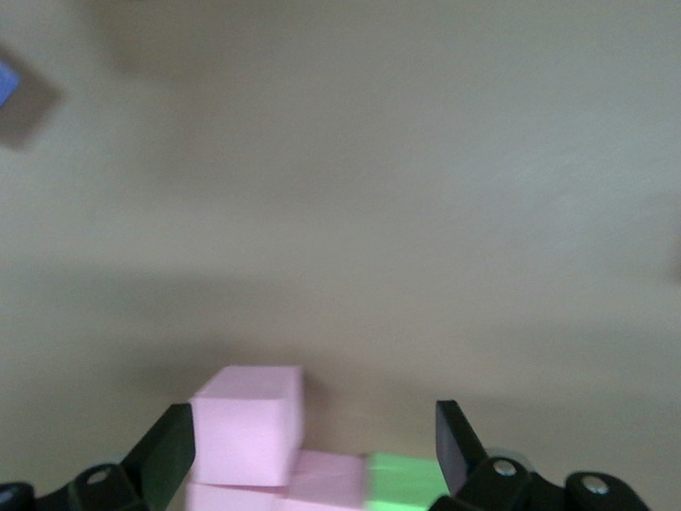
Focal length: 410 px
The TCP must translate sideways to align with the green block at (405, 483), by 5.7 cm to the right.
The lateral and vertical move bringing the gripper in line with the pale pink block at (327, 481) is 0.1 cm to the right and 11.4 cm down.
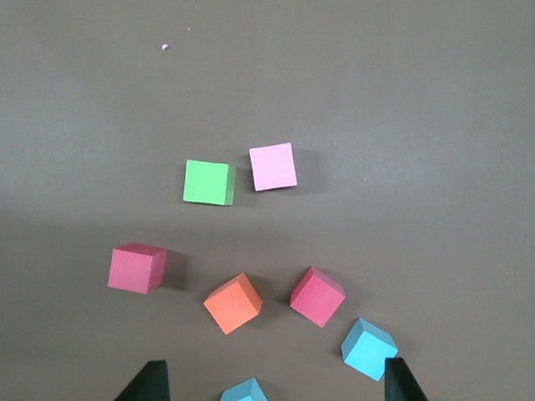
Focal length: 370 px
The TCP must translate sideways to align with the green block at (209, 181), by 11.5 cm to the left.
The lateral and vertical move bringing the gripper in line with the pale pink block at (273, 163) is 2.5 cm to the left and 11.0 cm up.
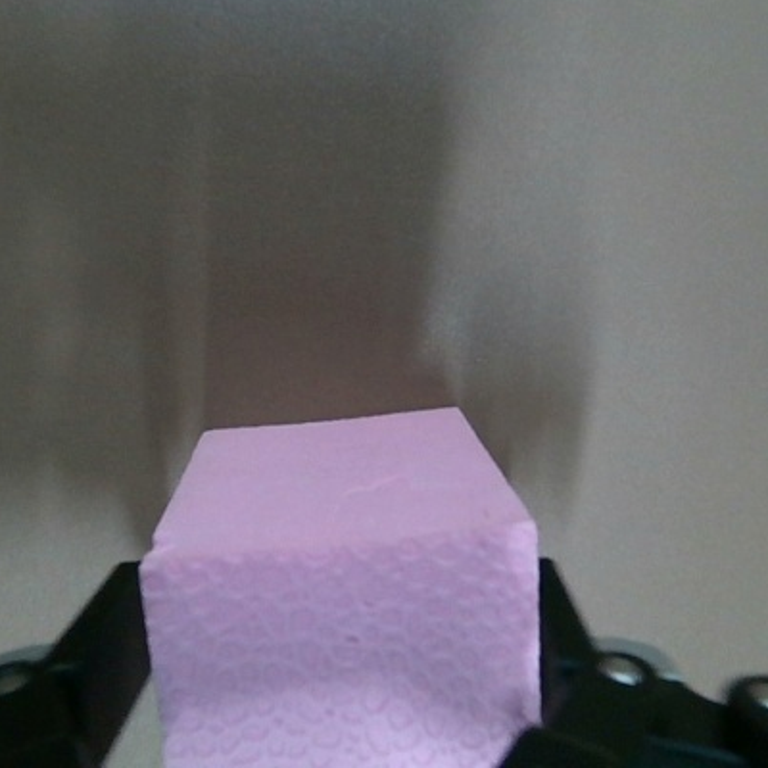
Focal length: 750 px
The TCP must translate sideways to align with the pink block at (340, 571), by 0.4 cm to the right.
